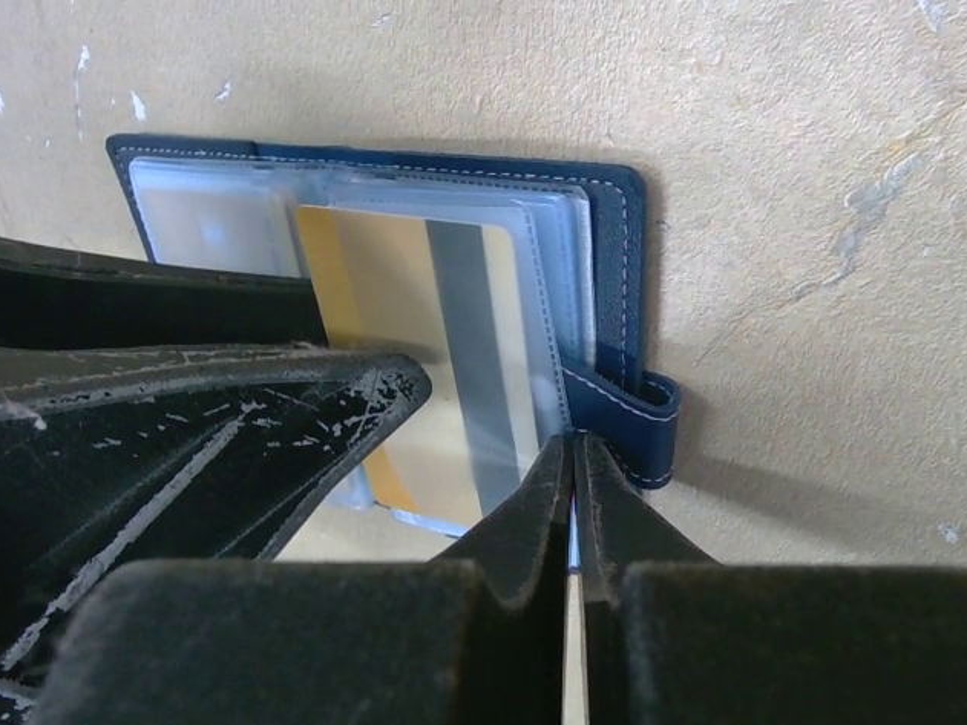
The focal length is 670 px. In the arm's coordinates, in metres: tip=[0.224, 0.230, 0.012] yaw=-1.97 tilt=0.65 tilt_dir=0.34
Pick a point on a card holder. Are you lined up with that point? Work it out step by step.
Card holder: at (624, 399)
Going straight down, the gripper lands at: (587, 433)
Gap right in the picture ≈ 0.014 m
Gap up in the picture ≈ 0.017 m
Picture right, in the arm's axes = (cos(yaw), sin(yaw)) = (cos(-1.97), sin(-1.97)) = (-0.389, -0.921)
Picture up, in the arm's axes = (-sin(yaw), cos(yaw)) = (0.921, -0.389)
Move = gap right × picture right + gap up × picture up = 0.014 × (-0.389, -0.921) + 0.017 × (0.921, -0.389) = (0.010, -0.020) m
New position = tip + move = (0.224, 0.230) + (0.010, -0.020) = (0.234, 0.210) m
Length of the move = √(0.010² + (-0.020)²) = 0.022 m
Lined up (within 0.02 m)? 0.022 ≥ 0.02, so no
